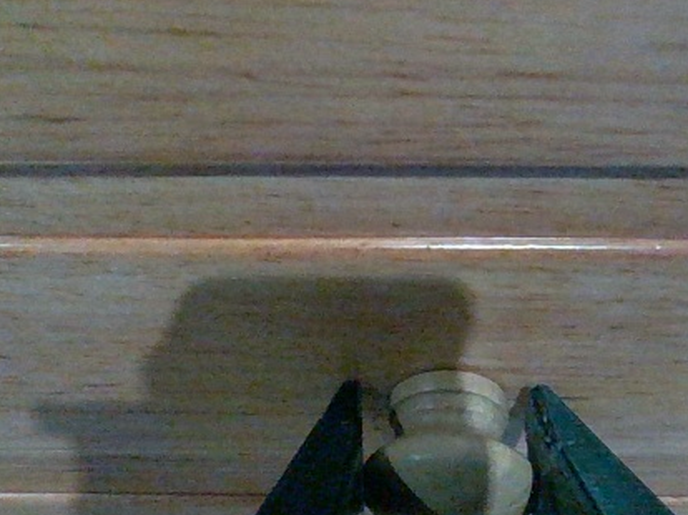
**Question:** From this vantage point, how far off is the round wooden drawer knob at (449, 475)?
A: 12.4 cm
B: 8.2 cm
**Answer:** B

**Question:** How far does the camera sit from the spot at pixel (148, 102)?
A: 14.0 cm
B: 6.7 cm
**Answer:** B

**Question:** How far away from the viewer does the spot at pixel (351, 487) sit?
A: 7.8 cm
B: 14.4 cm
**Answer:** A

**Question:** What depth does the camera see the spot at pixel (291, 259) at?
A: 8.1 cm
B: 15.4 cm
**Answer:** A

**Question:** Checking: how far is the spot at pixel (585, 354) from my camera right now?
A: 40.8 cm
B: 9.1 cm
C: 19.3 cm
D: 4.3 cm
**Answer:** B

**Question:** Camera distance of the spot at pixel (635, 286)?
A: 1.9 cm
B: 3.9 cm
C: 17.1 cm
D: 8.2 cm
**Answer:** D

